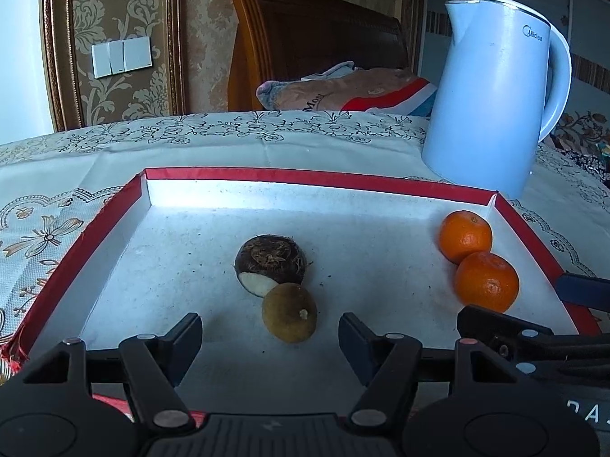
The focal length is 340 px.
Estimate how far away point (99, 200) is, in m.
0.293
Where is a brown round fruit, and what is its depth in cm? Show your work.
Position in the image: (288, 305)
Edges: (289, 282), (289, 342)
Size in pixels = 342 - 282 = 60 px
Actual size ≈ 3.1 cm
Depth = focal length · actual size / size in pixels = 340 · 3.1 / 60 = 17.6 cm
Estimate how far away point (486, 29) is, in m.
0.252
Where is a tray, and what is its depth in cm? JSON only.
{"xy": [152, 259], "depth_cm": 22.3}
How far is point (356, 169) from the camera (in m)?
0.357
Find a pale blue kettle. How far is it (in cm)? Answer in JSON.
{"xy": [488, 123], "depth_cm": 29.9}
